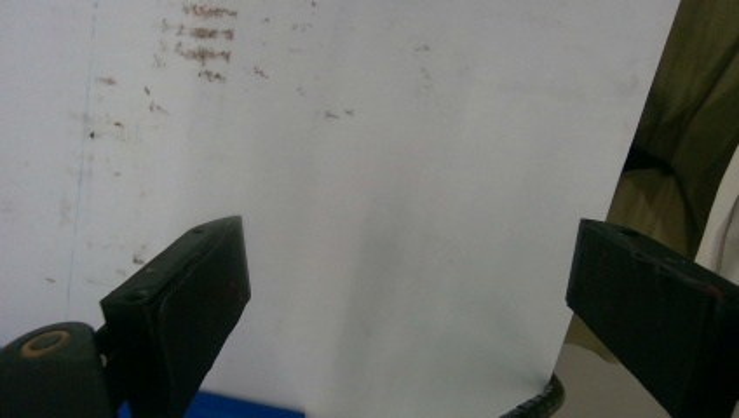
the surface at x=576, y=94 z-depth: 201 mm
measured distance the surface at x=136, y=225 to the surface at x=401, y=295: 161 mm
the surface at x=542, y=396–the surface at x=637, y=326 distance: 169 mm
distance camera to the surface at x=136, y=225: 221 mm
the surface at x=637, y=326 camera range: 75 mm
